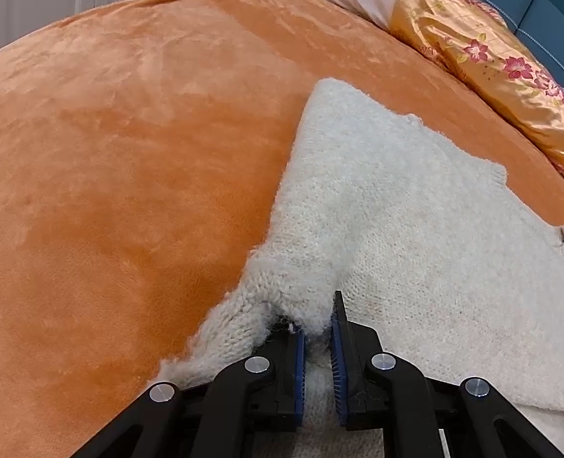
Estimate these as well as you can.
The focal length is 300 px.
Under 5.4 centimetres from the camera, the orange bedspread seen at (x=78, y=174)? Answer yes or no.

no

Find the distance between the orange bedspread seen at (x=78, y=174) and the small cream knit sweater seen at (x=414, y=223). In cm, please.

That's roughly 17.2 centimetres.

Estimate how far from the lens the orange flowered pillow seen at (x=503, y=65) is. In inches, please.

I'd say 19.7 inches.

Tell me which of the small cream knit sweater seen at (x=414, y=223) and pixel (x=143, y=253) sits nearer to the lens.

The nearer one is pixel (x=143, y=253).

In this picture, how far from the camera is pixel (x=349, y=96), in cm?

It's roughly 19.6 centimetres from the lens.

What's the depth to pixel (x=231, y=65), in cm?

Estimated at 22.0 centimetres.

